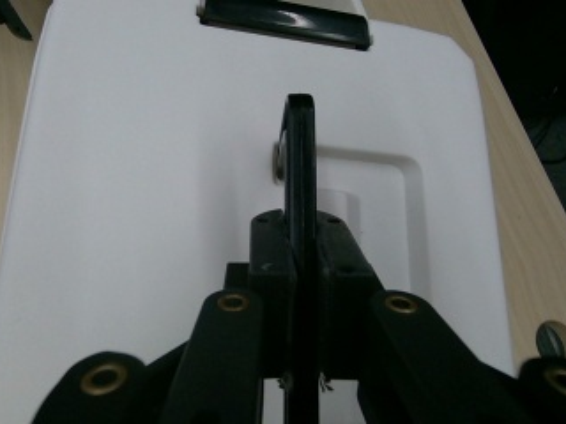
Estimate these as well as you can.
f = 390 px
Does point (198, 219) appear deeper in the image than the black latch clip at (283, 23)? no
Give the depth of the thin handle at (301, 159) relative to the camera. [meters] 0.090
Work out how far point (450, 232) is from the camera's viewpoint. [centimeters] 13.1
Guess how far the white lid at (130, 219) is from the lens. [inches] 3.8
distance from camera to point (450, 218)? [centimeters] 13.3
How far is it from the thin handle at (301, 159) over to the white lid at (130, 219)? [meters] 0.047
